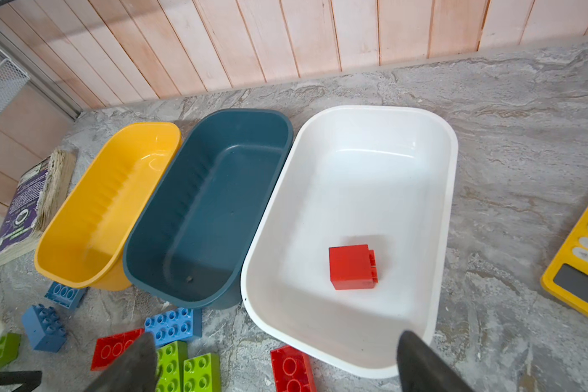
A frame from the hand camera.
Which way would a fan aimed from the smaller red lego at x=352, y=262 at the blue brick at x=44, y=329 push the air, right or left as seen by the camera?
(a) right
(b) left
b

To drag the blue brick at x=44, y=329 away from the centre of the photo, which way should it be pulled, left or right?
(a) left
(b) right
a

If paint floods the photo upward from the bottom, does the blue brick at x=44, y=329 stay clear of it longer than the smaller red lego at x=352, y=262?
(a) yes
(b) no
b

